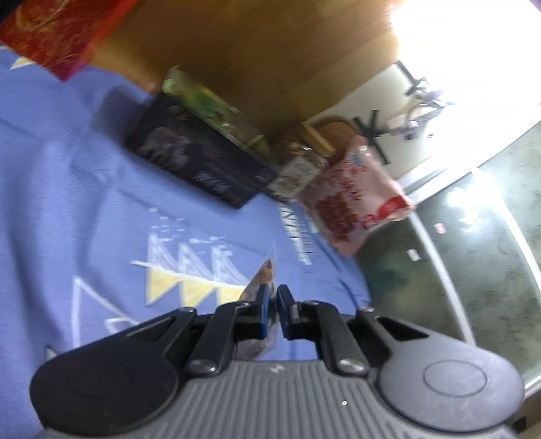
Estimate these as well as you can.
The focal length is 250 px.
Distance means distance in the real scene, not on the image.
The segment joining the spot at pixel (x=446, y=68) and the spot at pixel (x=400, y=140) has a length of 10.1 in.
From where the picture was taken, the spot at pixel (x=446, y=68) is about 16.2 in away.
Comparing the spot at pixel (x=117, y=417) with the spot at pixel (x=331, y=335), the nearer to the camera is the spot at pixel (x=117, y=417).
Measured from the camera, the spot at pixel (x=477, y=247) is 21.5 in away.
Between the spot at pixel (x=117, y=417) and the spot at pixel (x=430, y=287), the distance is 29.8 in.
